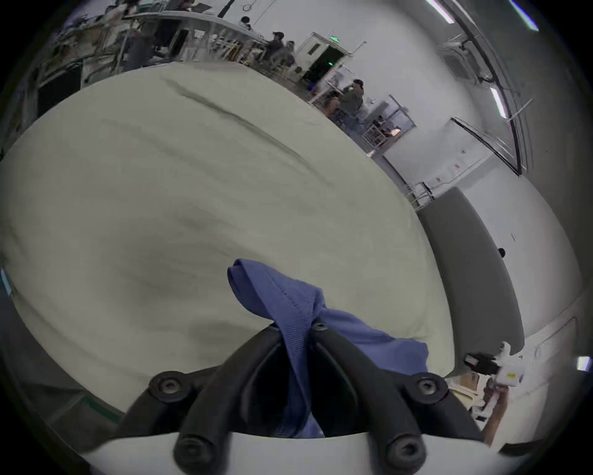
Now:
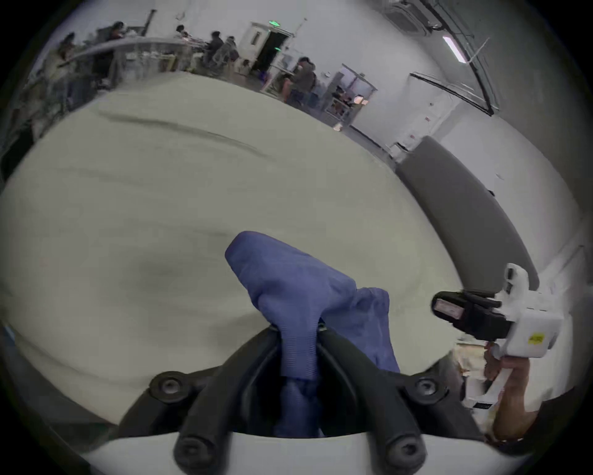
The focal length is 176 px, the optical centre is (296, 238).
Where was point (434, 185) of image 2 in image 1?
[450, 236]
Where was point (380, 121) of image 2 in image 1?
[411, 158]
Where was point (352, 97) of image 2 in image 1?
[391, 128]
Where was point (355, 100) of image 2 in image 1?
[392, 132]
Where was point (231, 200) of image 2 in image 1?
[299, 218]
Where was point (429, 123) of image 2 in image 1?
[457, 171]
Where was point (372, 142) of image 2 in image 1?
[399, 176]
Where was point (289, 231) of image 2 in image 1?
[339, 258]
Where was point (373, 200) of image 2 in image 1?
[398, 241]
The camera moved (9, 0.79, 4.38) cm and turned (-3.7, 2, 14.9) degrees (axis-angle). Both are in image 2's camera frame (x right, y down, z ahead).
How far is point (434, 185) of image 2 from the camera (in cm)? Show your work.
In image 1: (450, 236)
Lens distortion: too large to triangulate
Depth by eye ≈ 103.5 cm
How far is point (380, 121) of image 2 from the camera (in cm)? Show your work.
In image 1: (411, 158)
Lens distortion: too large to triangulate
Depth by eye ≈ 597.9 cm
